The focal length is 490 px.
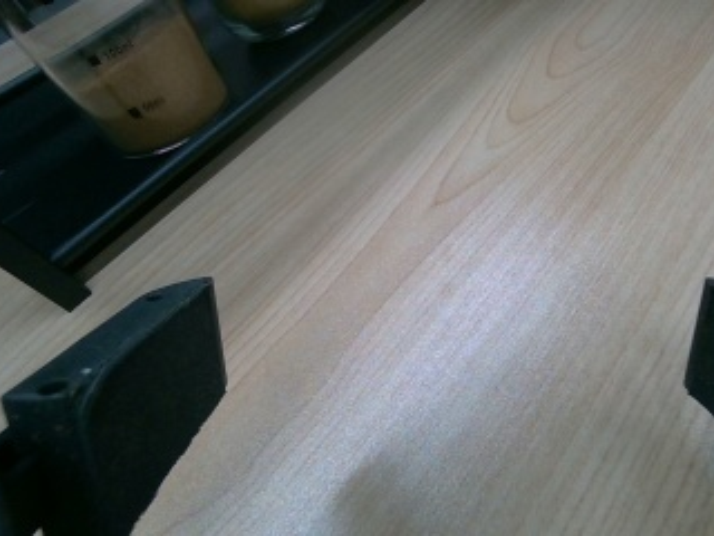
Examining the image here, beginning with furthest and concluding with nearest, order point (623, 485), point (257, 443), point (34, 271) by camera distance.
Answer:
point (34, 271)
point (257, 443)
point (623, 485)

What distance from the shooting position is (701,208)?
174 millimetres

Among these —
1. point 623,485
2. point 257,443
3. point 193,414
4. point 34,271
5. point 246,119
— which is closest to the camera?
point 193,414

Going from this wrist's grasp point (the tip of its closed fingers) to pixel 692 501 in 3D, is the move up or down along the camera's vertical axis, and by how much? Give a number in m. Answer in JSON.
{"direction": "down", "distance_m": 0.056}

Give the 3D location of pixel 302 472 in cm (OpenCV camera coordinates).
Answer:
(-1.8, 6.9, 16.5)

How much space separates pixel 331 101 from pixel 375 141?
6.0cm

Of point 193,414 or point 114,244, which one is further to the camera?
point 114,244

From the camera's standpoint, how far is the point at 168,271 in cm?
25.5

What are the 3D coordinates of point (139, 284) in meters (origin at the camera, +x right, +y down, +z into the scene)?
(-0.109, 0.008, 0.255)

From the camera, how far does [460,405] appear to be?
0.16 m

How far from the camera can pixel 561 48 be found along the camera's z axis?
0.27m

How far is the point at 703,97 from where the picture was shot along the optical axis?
212mm

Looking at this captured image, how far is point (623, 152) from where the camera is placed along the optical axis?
0.21m

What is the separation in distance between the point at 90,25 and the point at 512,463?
27.9cm

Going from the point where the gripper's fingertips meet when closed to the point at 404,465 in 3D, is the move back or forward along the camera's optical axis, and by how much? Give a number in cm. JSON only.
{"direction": "forward", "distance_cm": 4.3}

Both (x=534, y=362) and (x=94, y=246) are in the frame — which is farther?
(x=94, y=246)

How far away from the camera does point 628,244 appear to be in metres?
0.18

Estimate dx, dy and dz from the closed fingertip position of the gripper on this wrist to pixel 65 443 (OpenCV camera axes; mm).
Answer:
(-55, 13, -51)

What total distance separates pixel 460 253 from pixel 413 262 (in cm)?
2.1

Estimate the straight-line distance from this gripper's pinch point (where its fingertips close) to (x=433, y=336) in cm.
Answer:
7.3

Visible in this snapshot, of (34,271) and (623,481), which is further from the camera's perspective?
(34,271)

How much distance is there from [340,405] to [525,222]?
4.23 inches

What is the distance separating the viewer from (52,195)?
0.30 metres

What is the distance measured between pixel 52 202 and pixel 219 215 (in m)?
0.10

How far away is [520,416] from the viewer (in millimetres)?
152

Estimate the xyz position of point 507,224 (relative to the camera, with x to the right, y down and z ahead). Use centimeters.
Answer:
(6.5, -1.9, 20.5)

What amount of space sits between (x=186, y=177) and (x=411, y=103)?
0.14 metres
